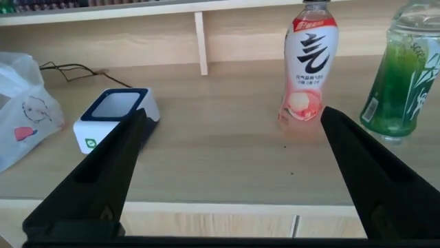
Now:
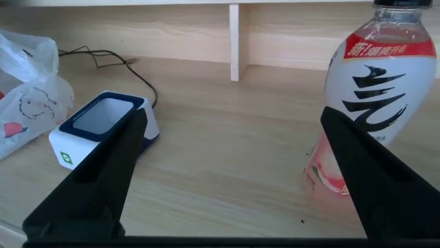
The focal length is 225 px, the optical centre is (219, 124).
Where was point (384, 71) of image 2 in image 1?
[315, 35]
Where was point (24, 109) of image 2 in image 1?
[29, 115]
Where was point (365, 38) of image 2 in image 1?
[303, 19]
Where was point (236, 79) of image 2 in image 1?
[206, 73]
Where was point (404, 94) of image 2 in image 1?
[327, 46]
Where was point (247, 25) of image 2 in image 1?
[207, 29]
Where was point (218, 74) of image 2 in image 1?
[189, 72]
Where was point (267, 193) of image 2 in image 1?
[258, 135]
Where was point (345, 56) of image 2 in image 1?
[294, 31]
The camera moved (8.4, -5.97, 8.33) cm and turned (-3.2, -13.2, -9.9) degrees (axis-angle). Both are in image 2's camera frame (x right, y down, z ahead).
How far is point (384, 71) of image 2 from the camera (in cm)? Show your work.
Match in image 1: (315, 35)
Lens distortion: small
With the camera's turn undone = (315, 35) rotated by (3.2, 13.2, 9.9) degrees = (406, 31)
Disparity in y = 31 − 71 = -40 px
Pixels from centre = 31 − 124 = -93 px
Depth = (focal length × move down − pixels from centre × move ahead) / disparity = (225 × (-5.97) − (-93) × 8.33) / (-40) = (-1343.25 − (-774.69)) / (-40) = -568.56 / (-40) = 14.2 cm
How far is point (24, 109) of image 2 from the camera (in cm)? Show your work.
Match in image 1: (29, 115)
Lens distortion: small
With the camera's turn undone = (29, 115) rotated by (3.2, 13.2, 9.9) degrees = (108, 80)
Disparity in x = 108 − 24 = 84 px
Pixels from centre = 108 − 219 = -111 px
Depth = (focal length × move right − pixels from centre × move ahead) / disparity = (225 × 8.4 − (-111) × 8.33) / 84 = (1890 − (-924.63)) / 84 = 2814.63 / 84 = 33.5 cm
